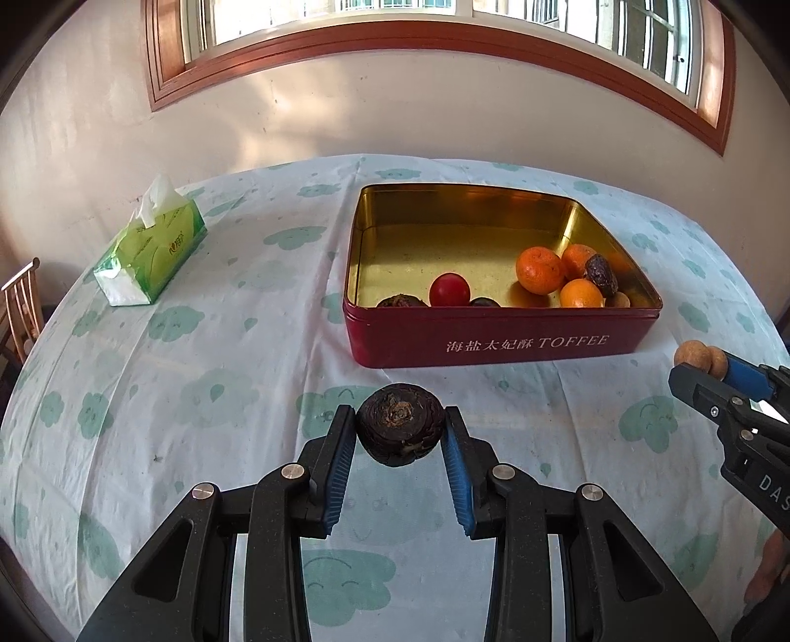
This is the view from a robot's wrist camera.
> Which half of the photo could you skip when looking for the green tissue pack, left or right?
Right.
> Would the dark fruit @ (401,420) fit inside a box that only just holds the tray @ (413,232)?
Yes.
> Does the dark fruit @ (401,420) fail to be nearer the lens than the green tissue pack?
No.
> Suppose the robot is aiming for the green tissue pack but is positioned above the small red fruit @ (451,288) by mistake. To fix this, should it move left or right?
Left.
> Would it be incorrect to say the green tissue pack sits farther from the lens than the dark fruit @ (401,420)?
No.
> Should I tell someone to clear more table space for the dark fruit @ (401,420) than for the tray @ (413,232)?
No.
